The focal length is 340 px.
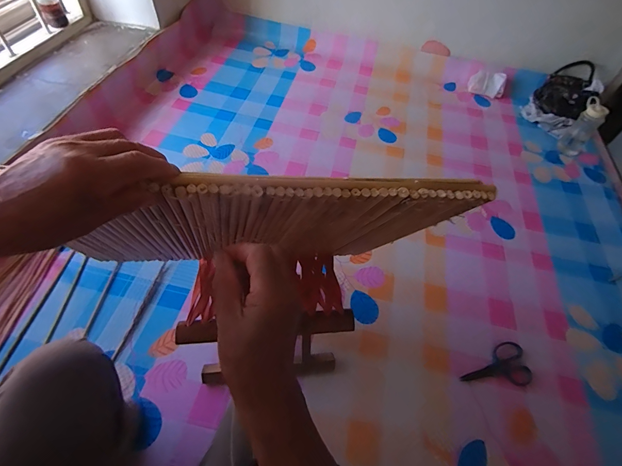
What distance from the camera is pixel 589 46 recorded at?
126.8 centimetres

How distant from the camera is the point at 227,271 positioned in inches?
10.35

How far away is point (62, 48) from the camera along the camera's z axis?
112.0 centimetres

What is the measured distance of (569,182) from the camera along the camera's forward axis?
1130 mm

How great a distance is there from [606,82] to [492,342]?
4.075 ft

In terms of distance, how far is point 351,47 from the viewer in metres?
1.491

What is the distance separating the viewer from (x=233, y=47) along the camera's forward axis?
1.482 metres

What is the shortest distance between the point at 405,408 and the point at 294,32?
152.4 centimetres

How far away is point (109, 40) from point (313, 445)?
1.444 meters

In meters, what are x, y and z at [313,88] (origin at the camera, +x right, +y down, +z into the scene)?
(0.012, -0.594, 1.368)

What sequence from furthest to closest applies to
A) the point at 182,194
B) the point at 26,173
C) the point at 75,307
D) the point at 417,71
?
the point at 417,71 > the point at 75,307 > the point at 182,194 > the point at 26,173

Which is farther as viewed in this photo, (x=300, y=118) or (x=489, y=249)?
(x=300, y=118)

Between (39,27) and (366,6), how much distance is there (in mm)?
1229

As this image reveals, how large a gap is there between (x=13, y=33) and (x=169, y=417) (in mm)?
1266

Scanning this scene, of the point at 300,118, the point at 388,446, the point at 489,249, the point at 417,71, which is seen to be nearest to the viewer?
the point at 388,446

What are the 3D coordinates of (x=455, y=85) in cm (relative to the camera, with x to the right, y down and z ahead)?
(61.6, -62.7, 139.7)

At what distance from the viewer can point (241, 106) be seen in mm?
1253

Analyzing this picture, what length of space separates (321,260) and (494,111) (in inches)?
44.78

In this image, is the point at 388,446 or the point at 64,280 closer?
the point at 388,446

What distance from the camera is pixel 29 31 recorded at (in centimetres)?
109.9

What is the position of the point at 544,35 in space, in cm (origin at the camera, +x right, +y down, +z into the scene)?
(94.1, -79.7, 131.4)

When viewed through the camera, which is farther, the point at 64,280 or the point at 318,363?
the point at 64,280

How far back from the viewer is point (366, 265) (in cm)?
91.9
